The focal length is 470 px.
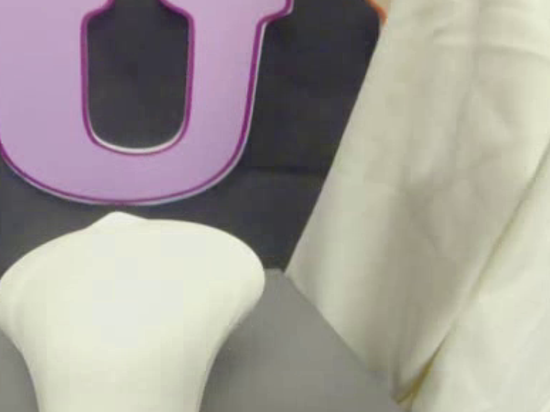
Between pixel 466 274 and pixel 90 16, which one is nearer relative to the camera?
pixel 466 274

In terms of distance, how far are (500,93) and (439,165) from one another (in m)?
0.05

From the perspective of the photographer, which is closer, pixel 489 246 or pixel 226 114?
pixel 489 246

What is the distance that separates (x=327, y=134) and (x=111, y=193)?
0.26 meters

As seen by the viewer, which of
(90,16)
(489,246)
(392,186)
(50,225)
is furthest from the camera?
(50,225)

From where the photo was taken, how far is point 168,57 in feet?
1.40

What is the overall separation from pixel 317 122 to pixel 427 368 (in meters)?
0.37

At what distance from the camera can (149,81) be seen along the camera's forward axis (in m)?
0.43

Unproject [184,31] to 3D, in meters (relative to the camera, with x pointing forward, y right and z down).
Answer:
(0.420, -0.075, -0.195)

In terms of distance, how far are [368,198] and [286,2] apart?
30.4 cm

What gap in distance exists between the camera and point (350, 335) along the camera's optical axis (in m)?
0.27

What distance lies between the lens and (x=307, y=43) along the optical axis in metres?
0.47

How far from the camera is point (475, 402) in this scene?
0.20 meters

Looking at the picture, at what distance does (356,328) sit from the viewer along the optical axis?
0.862 ft

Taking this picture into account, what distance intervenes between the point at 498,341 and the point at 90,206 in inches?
16.82

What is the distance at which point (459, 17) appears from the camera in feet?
0.60

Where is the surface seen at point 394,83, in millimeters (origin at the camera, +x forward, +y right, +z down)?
(228, 65, -72)

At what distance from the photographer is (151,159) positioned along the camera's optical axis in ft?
1.57

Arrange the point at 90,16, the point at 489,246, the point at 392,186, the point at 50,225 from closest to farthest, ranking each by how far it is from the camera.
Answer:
the point at 489,246 < the point at 392,186 < the point at 90,16 < the point at 50,225

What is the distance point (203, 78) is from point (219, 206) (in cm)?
17.2

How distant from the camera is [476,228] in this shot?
188 millimetres

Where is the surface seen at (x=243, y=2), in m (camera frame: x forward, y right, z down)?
(0.426, -0.015, -0.232)

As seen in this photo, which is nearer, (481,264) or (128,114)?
(481,264)
